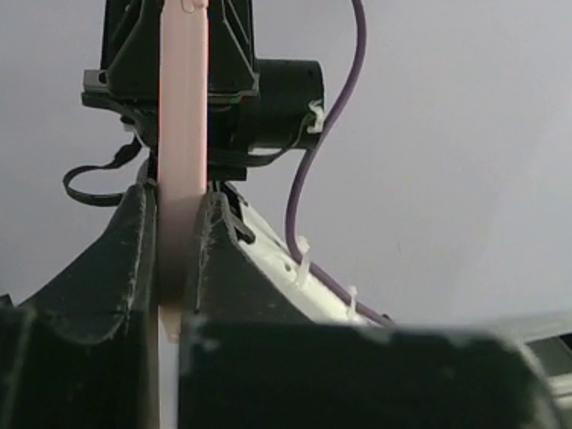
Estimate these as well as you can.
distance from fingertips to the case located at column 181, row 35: 41 mm
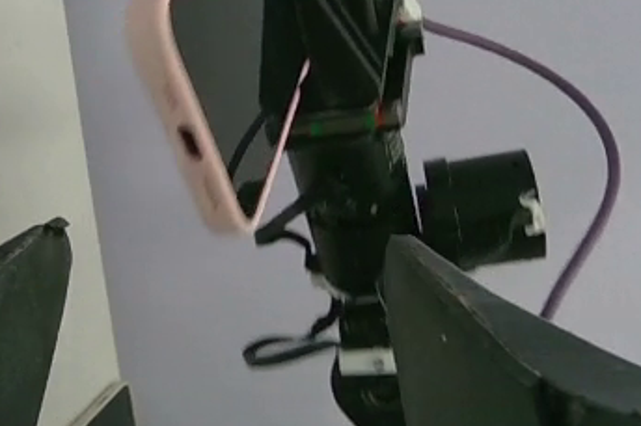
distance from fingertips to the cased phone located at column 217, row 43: 71 mm
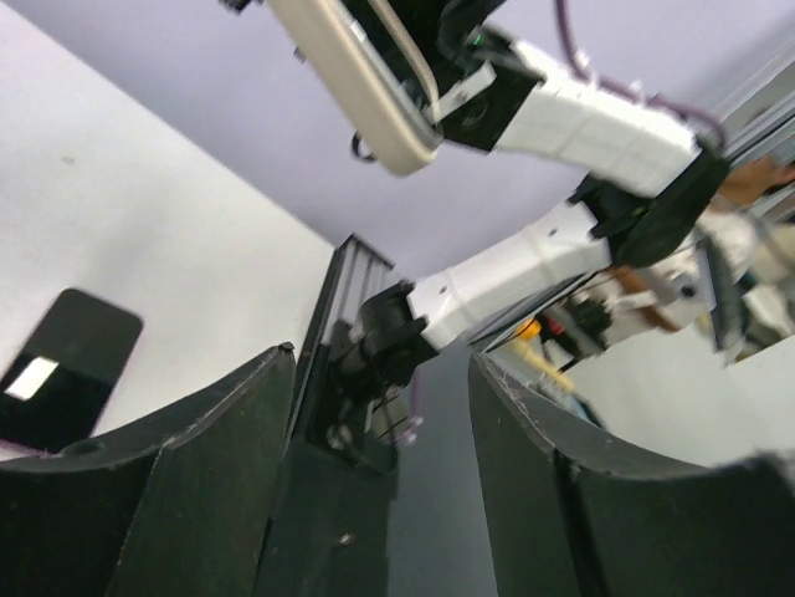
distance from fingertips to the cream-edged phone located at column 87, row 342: 356 mm
